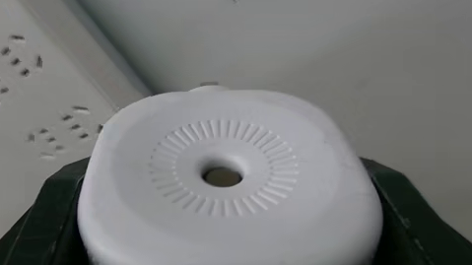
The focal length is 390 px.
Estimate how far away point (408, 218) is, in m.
0.066
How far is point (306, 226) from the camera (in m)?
0.062
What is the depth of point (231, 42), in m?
0.175
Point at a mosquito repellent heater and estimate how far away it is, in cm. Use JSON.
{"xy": [229, 212], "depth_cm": 6.6}
